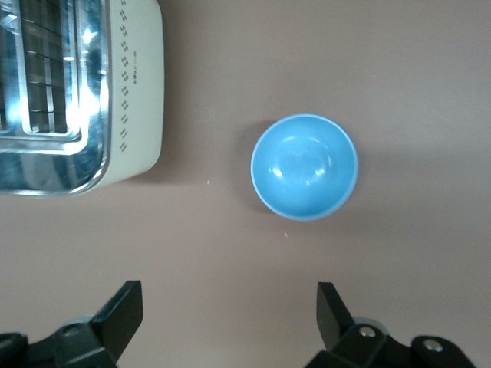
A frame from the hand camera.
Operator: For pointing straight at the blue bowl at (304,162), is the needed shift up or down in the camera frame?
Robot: up
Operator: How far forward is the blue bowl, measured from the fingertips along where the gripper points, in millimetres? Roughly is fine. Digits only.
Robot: 253
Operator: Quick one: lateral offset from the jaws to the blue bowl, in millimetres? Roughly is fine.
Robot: right: 87
